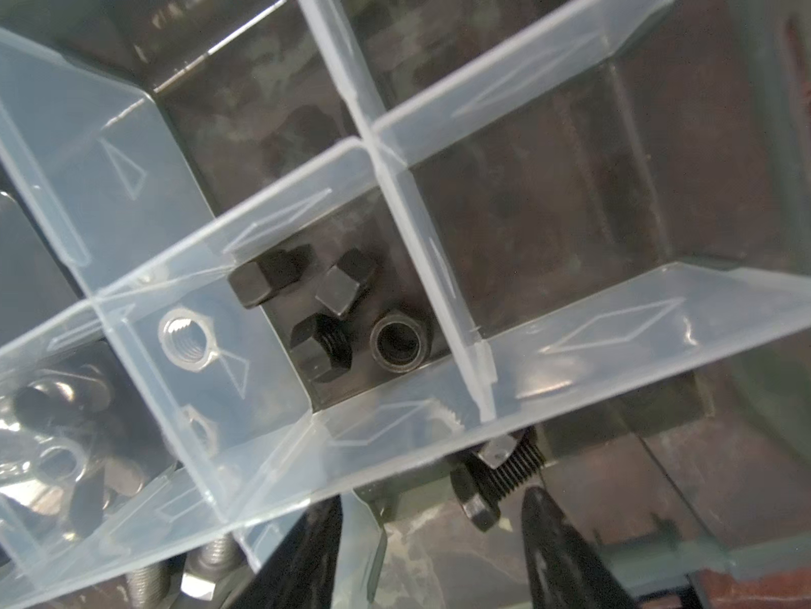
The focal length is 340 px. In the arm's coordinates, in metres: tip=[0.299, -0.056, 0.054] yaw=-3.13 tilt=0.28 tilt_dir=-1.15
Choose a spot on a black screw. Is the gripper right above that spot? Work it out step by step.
Black screw: at (496, 476)
Where the gripper would land: (444, 414)
Gap right in the picture ≈ 0.021 m
Gap up in the picture ≈ -0.014 m
Picture right, in the arm's axes = (cos(yaw), sin(yaw)) = (cos(-3.13), sin(-3.13)) = (-1.000, -0.012)
Picture up, in the arm's axes = (-sin(yaw), cos(yaw)) = (0.012, -1.000)
Move = gap right × picture right + gap up × picture up = 0.021 × (-1.000, -0.012) + (-0.014) × (0.012, -1.000) = (-0.021, 0.014) m
Target = tip + move = (0.299, -0.056) + (-0.021, 0.014) = (0.278, -0.042) m
Length of the move = √((-0.021)² + 0.014²) = 0.025 m
Lined up (within 0.02 m)? 0.025 ≥ 0.02, so no
